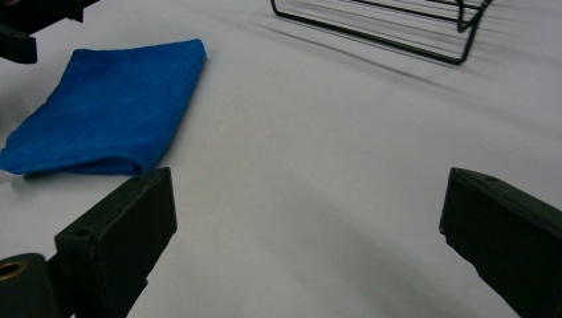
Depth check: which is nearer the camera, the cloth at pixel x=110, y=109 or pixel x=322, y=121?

Looks like pixel x=322, y=121.

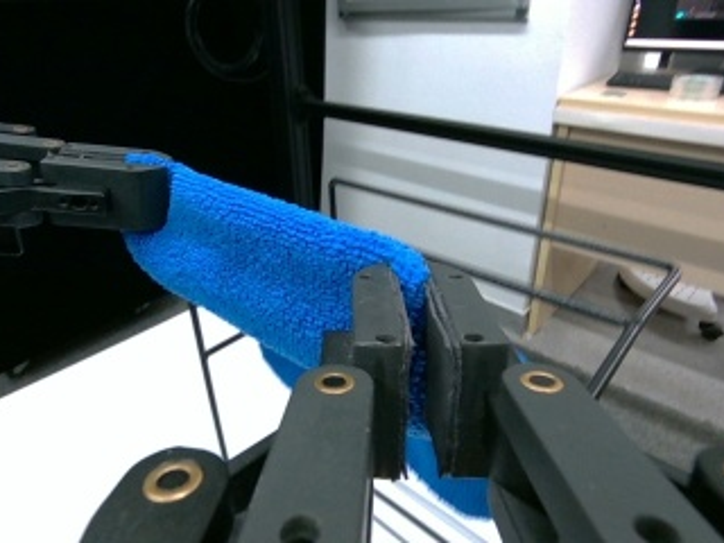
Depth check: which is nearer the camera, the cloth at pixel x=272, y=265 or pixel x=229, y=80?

Looks like the cloth at pixel x=272, y=265.

